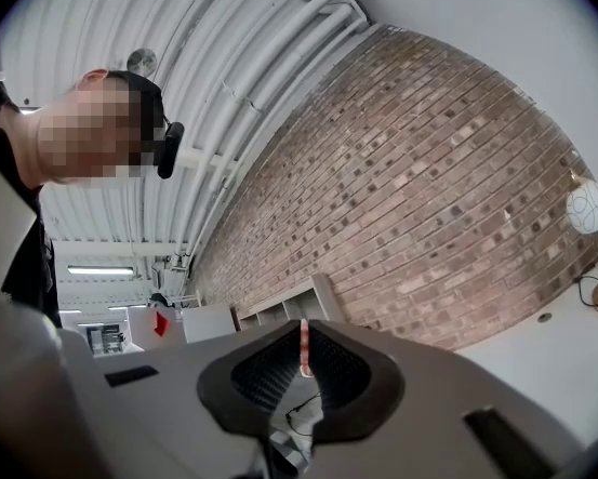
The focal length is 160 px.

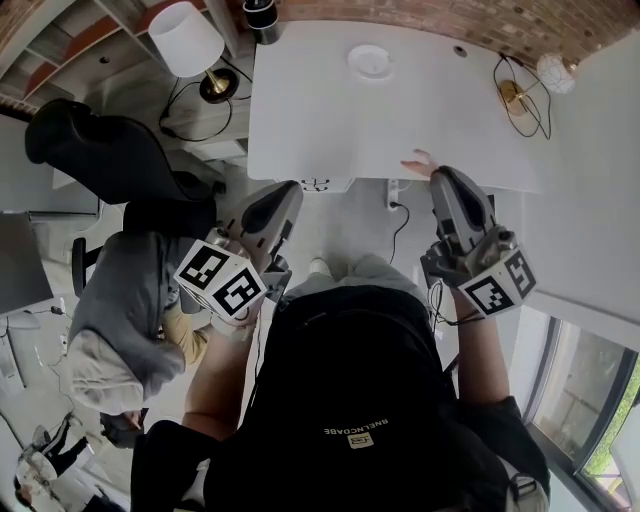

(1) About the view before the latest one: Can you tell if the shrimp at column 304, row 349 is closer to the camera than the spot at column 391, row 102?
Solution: Yes.
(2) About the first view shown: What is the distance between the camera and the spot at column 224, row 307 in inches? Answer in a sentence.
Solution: The depth is 61.6 inches.
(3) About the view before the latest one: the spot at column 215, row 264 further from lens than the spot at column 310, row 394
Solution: Yes.
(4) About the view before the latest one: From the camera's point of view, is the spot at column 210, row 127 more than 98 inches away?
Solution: No.
